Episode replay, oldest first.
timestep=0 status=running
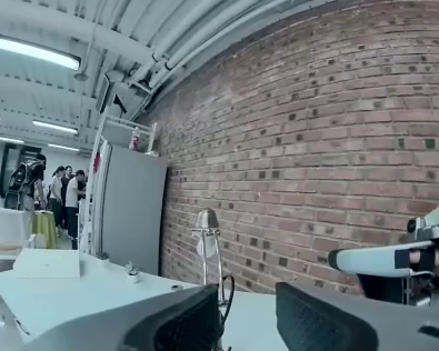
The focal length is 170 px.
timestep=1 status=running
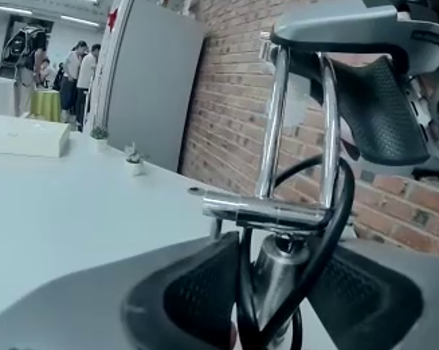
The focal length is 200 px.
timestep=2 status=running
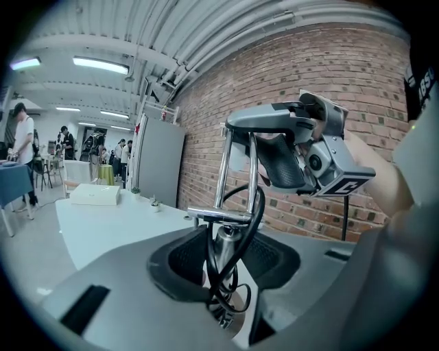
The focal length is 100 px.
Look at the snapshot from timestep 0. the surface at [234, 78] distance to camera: 1.239 metres.
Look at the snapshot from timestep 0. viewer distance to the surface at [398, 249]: 0.094 metres.
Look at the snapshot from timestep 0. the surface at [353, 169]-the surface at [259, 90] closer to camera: The surface at [353, 169].
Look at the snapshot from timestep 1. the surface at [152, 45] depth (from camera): 1.055 metres.
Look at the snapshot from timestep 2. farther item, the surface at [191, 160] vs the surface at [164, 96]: The surface at [164, 96].
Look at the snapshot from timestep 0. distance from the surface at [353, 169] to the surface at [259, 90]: 0.745 metres.
